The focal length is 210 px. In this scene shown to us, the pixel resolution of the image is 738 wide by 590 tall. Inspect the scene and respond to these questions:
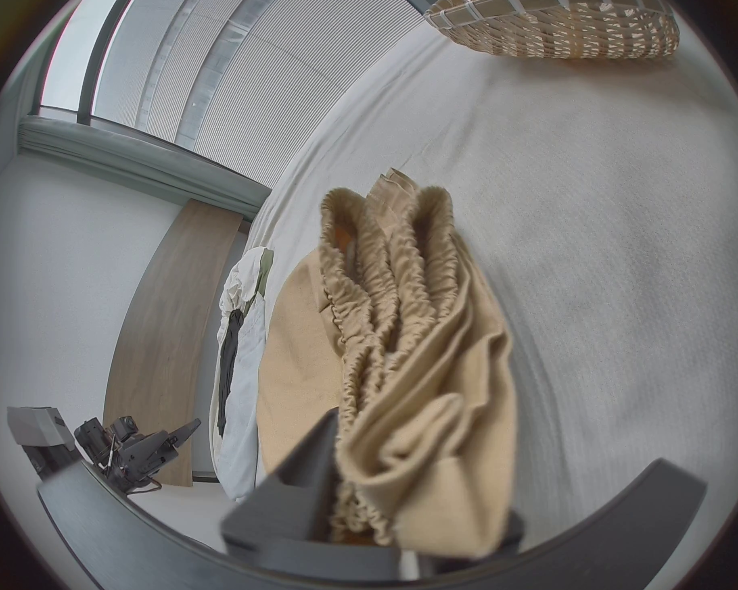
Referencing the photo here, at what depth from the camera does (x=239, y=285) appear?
1.672 ft

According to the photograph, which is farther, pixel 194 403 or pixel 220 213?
pixel 220 213

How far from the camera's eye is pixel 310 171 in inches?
18.11

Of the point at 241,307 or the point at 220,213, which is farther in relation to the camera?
the point at 220,213

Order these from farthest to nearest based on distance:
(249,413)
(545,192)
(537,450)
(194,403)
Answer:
(194,403) > (249,413) > (545,192) > (537,450)

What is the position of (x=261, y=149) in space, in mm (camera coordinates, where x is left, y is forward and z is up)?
(631, 999, 859)

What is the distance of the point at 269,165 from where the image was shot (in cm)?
108.8

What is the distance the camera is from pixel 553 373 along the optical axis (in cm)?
6.6

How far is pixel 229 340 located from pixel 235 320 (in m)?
0.068

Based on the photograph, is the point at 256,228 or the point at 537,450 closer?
the point at 537,450

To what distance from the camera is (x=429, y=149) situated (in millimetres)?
162

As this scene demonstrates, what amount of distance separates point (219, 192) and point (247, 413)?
1310 mm

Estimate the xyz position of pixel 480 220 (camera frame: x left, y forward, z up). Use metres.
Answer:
(-0.066, 0.112, 0.045)

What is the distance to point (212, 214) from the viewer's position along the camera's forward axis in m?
1.089

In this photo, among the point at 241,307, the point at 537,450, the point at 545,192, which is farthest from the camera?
the point at 241,307

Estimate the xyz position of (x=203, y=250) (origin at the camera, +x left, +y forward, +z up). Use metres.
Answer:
(0.919, 0.967, 0.254)

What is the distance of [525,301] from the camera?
0.274 ft

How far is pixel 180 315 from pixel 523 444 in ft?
3.816

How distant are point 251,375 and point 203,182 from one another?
127.0 centimetres

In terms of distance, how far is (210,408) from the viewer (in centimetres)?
59.6

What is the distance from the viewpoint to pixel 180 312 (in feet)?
2.501

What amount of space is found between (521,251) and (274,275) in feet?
1.408

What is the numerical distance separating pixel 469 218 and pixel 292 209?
46.4 cm
